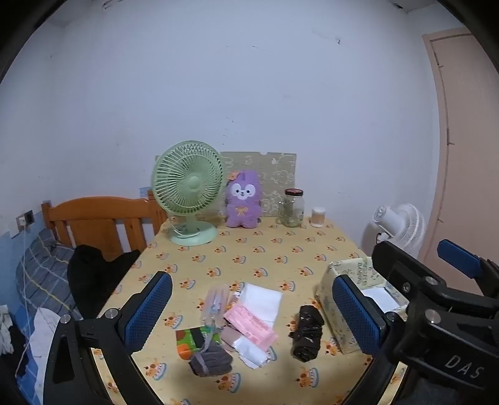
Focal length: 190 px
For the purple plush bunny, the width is 12.8 cm.
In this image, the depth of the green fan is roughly 48.6 cm.
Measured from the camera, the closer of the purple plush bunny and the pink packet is the pink packet.
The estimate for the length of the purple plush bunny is 22.4 cm.
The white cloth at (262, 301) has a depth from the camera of 30.9 cm.
